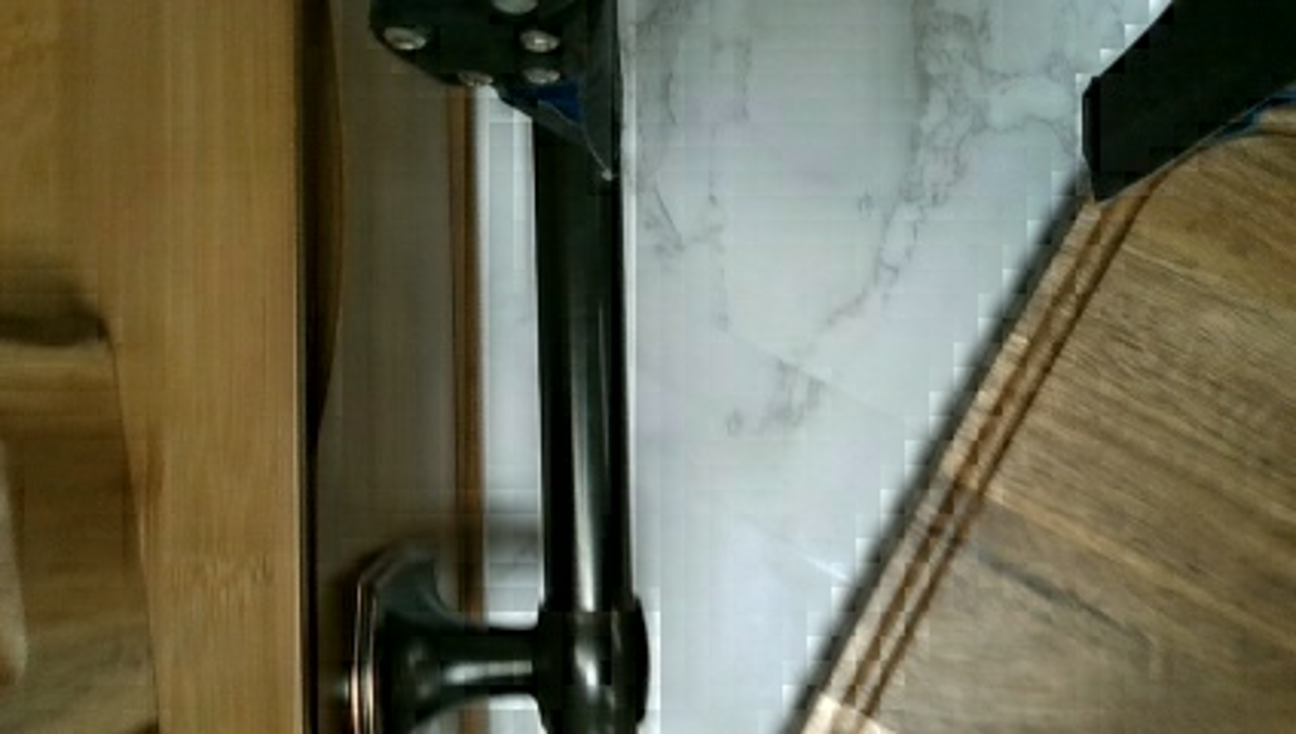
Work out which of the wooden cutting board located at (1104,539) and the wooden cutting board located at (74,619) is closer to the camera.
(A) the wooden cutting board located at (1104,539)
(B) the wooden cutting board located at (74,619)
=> (B)
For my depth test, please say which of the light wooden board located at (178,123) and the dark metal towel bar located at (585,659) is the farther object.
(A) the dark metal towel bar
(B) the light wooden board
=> (A)
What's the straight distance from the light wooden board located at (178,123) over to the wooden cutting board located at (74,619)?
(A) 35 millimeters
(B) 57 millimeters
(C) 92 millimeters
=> (C)
